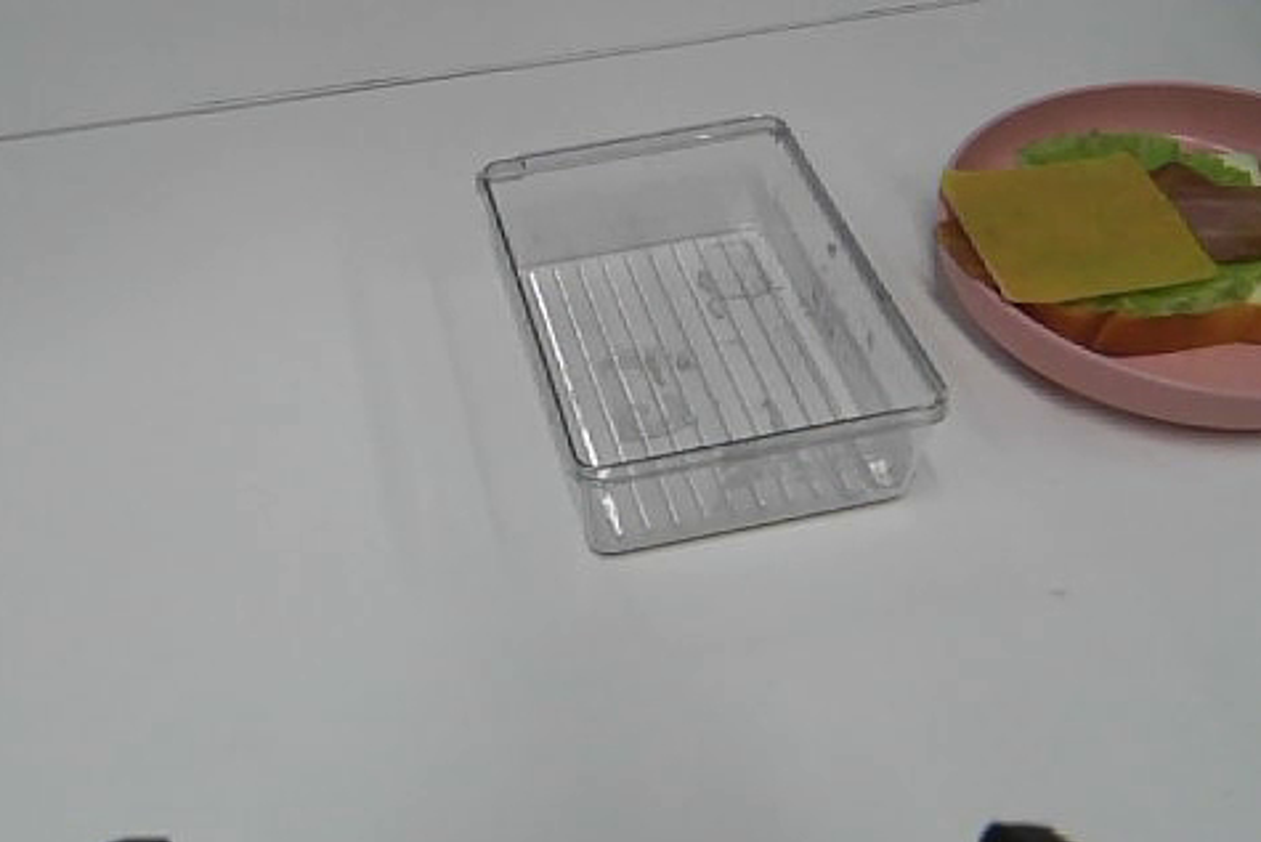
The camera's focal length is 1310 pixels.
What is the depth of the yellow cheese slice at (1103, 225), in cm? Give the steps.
Real span ≈ 8.5 cm
Edges: (972, 239), (1183, 218)
Apparent span = √((1183 − 972)² + (239 − 218)²) = 212 px
Distance from the camera = focal length × real span ÷ apparent span = 1310 × 8.5 ÷ 212 = 52.5 cm
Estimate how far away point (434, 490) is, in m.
0.495
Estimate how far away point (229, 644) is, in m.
0.450
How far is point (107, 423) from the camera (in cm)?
52.4
